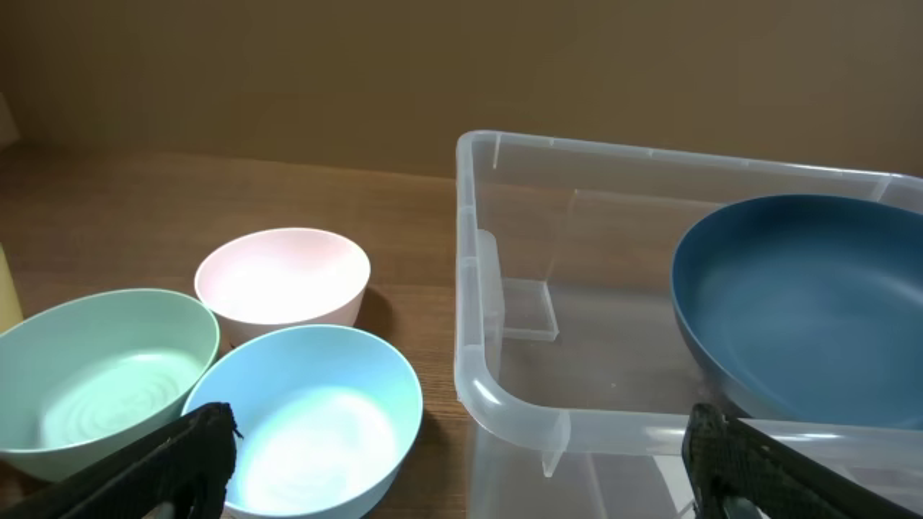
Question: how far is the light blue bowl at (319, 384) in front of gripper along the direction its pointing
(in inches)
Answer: Still 6.4 in.

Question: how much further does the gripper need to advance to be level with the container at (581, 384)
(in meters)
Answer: 0.190 m.

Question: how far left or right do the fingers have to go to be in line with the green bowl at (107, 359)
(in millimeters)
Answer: It's 228 mm left.

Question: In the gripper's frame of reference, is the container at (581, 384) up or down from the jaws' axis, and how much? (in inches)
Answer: Go 6.0 in down.

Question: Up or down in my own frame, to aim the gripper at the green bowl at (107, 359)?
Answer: Shift down.

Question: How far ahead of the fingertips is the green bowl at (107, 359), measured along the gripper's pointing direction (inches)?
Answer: Still 6.6 in.

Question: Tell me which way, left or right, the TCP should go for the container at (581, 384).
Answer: Right, as far as I can tell.

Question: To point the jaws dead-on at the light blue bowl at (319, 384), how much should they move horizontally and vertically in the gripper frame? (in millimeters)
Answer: Move 91 mm left and 130 mm down.

